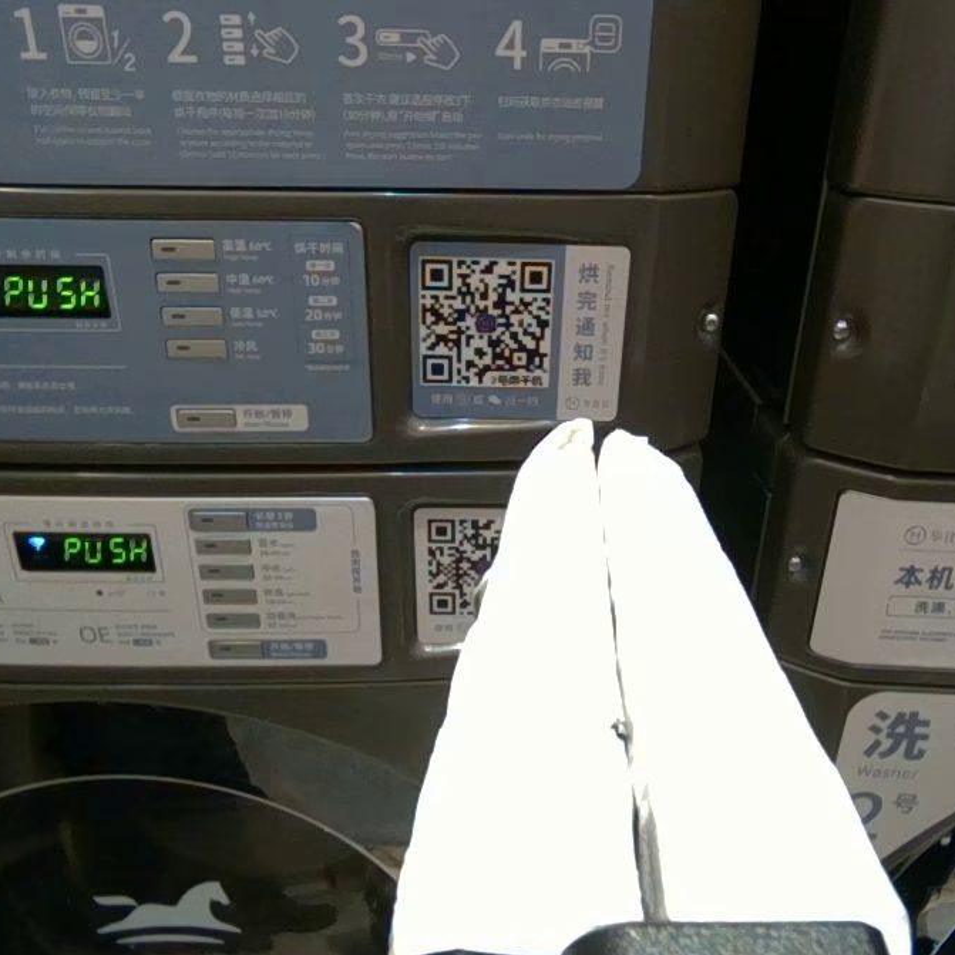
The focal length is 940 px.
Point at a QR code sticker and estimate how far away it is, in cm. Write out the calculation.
Location: (487, 296)
Edge pixels: (421, 321), (553, 323)
Size in the image = √((553 − 421)² + (323 − 321)²) = 132 px
True size ≈ 6.2 cm
Depth = focal length × true size / size in the image = 940 × 6.2 / 132 = 44.2 cm
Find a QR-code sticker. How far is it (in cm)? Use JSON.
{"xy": [456, 531], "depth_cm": 49.1}
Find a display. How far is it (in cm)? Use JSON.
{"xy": [0, 289], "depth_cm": 41.6}
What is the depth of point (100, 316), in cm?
42.3
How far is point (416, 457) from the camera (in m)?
0.464
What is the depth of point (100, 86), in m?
0.378
